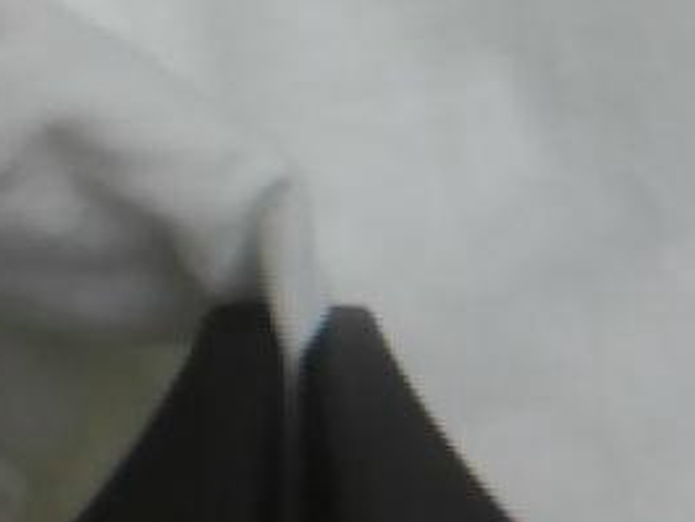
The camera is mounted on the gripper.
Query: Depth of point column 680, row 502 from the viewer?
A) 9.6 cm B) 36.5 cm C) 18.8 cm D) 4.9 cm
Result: C)
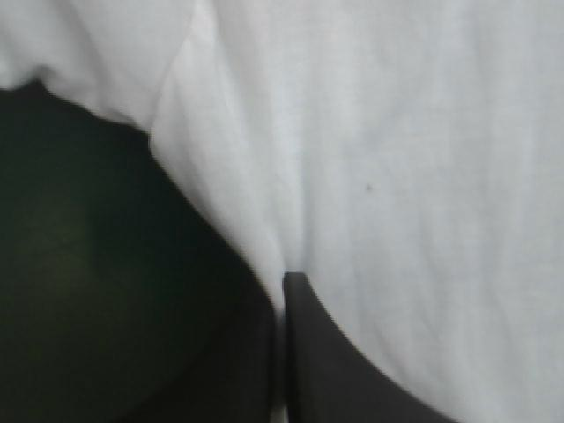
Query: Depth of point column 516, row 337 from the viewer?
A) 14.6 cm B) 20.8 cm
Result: A)
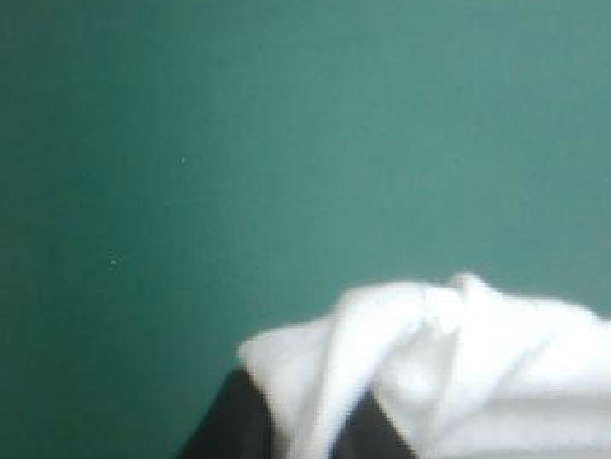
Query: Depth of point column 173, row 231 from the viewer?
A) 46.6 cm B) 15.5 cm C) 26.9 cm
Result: C)
